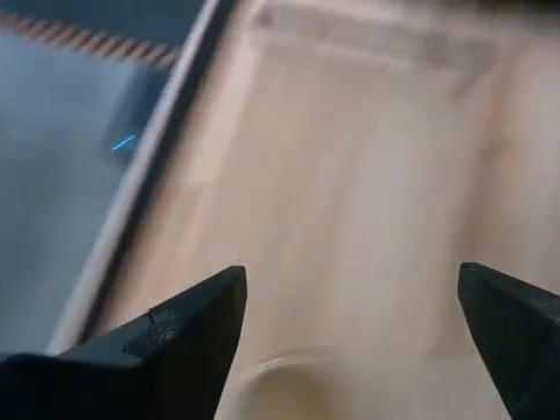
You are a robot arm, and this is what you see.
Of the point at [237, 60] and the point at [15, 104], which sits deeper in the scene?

The point at [15, 104].

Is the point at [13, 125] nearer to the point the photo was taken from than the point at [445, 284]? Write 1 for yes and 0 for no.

0

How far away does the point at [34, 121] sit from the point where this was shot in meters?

1.50 metres.

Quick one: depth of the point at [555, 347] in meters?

0.06 metres.

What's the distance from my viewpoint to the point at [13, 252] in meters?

1.36 metres.

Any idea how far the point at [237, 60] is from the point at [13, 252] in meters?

1.23 metres.

